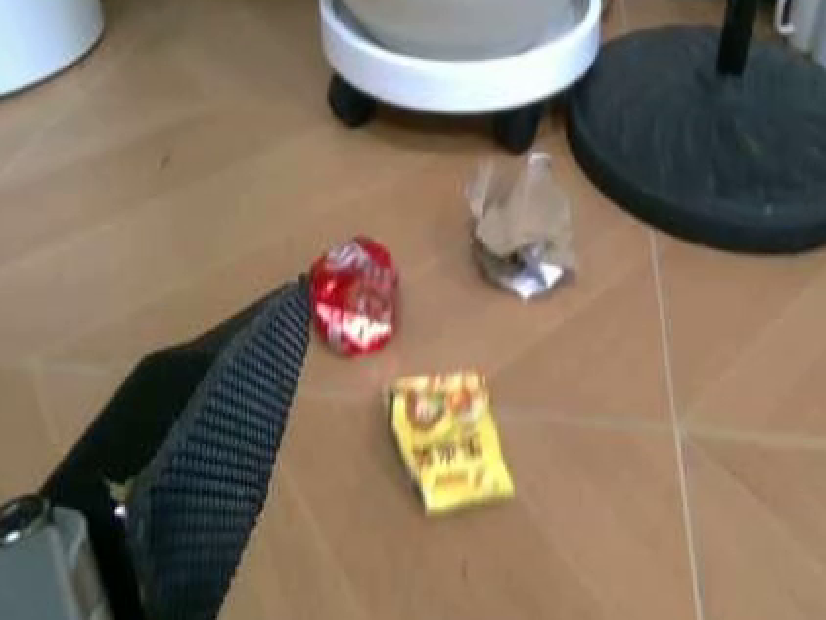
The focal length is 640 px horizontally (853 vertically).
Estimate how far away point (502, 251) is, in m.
0.638
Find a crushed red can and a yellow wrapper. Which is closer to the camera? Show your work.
Crushed red can: pixel (353, 278), depth ~ 60.9 cm
Yellow wrapper: pixel (445, 429), depth ~ 54.6 cm
Compare the depths: 54.6 < 60.9
Closer: yellow wrapper
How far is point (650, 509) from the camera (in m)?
0.525
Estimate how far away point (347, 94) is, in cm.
87.5
